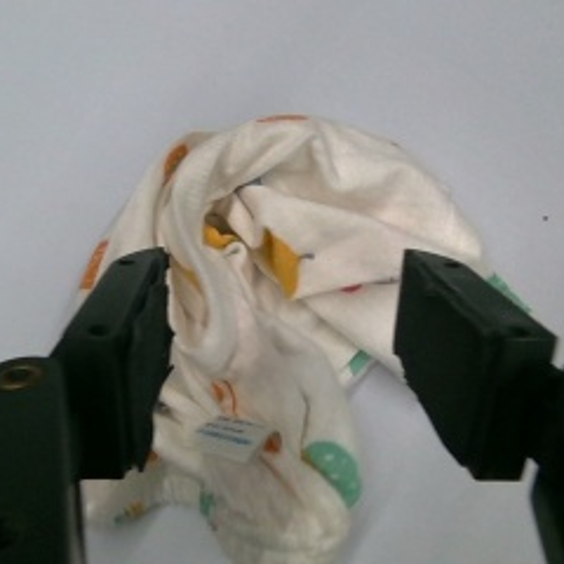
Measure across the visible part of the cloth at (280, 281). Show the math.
Real size ≈ 14.8 cm
Edges: (164, 501), (360, 131)
Apparent size = √((360 − 164)² + (501 − 131)²) = 419 px
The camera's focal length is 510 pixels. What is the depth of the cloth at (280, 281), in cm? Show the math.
Distance from the camera = focal length × real size ÷ apparent size = 510 × 14.8 ÷ 419 = 18.0 cm
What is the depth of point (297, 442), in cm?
15.2
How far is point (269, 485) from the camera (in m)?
0.15
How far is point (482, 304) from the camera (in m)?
0.08
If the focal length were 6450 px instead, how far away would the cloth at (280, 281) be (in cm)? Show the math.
Distance from the camera = focal length × real size ÷ apparent size = 6450 × 14.8 ÷ 419 = 227.8 cm
